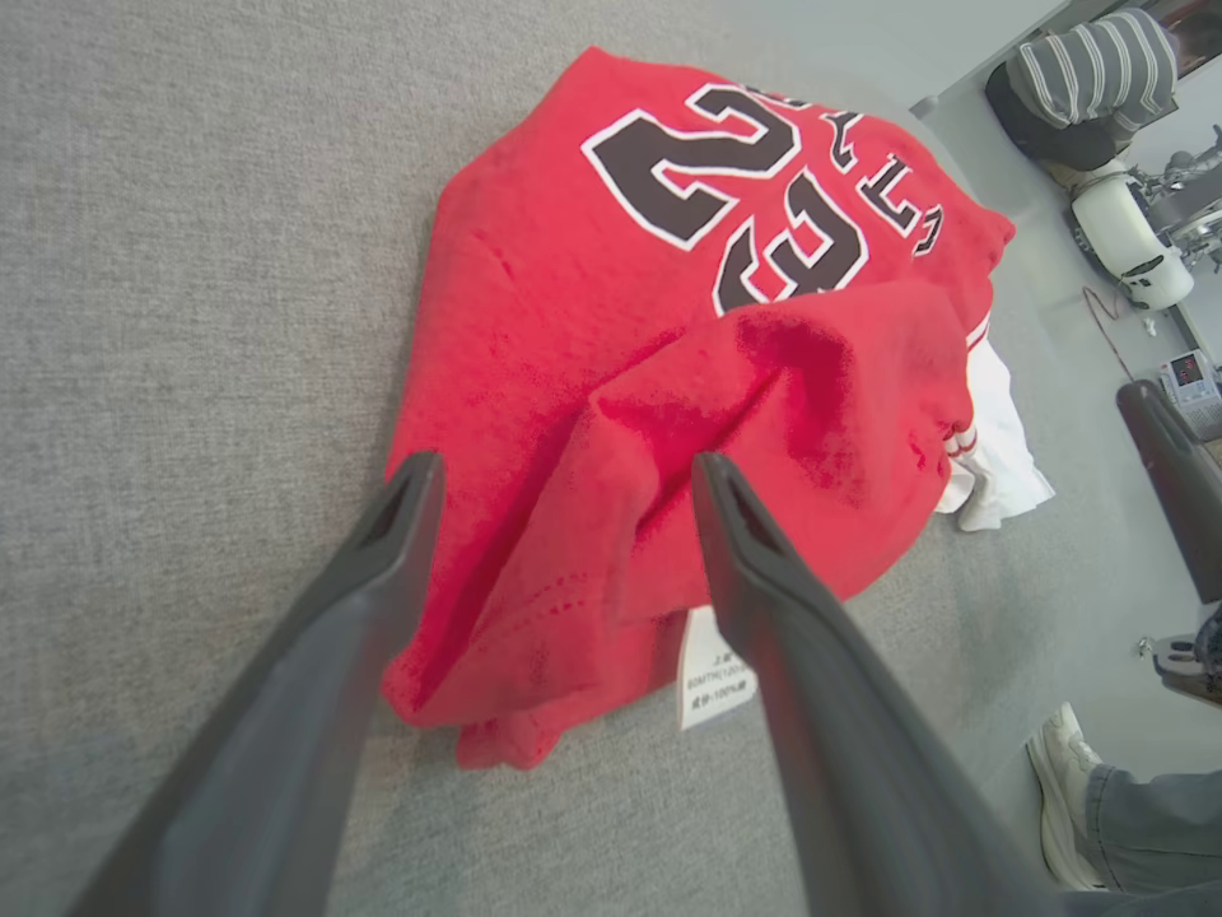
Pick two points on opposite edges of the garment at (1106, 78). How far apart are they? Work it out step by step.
Real size ≈ 48.5 cm
Edges: (1026, 106), (1176, 55)
Apparent size = √((1176 - 1026)² + (106 - 55)²) = 158 px
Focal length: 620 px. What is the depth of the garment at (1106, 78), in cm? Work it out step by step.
Depth = focal length × real size / apparent size = 620 × 48.5 / 158 = 190.3 cm
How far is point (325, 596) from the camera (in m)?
0.076
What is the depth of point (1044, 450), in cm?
39.9
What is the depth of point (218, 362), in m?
0.129
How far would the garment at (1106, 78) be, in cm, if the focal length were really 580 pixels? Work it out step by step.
Depth = focal length × real size / apparent size = 580 × 48.5 / 158 = 178.0 cm
